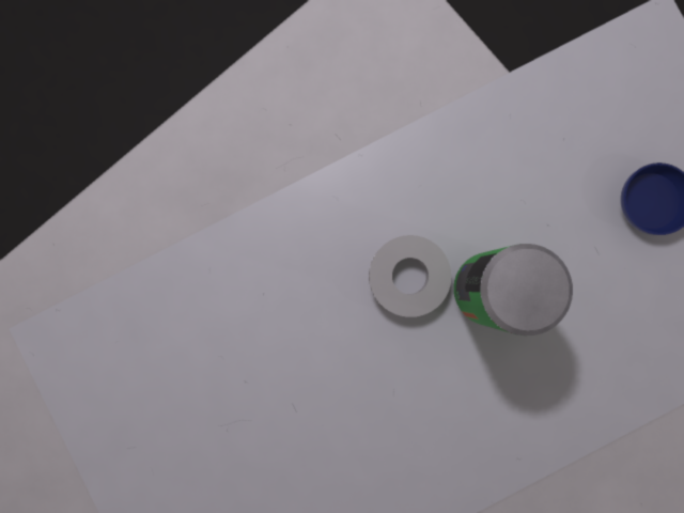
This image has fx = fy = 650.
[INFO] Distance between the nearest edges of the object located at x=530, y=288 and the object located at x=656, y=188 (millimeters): 101
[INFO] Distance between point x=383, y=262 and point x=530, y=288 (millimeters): 144
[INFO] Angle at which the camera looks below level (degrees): 87
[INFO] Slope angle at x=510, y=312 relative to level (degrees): 0
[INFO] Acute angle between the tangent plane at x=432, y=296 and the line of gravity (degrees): 90
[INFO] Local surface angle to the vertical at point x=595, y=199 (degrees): 90
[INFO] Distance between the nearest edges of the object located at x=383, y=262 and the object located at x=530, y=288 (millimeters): 5
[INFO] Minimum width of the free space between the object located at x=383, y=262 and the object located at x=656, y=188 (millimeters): 161
